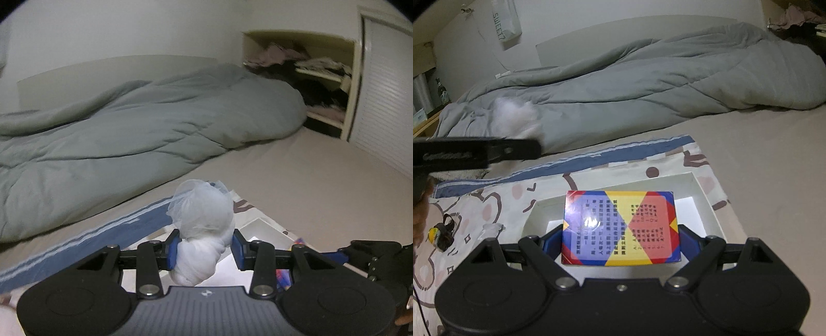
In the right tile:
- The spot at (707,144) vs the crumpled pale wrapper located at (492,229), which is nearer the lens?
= crumpled pale wrapper located at (492,229)
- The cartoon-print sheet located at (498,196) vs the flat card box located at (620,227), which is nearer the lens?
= flat card box
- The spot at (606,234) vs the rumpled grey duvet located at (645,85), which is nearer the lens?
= spot at (606,234)
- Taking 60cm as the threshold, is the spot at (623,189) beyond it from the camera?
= no
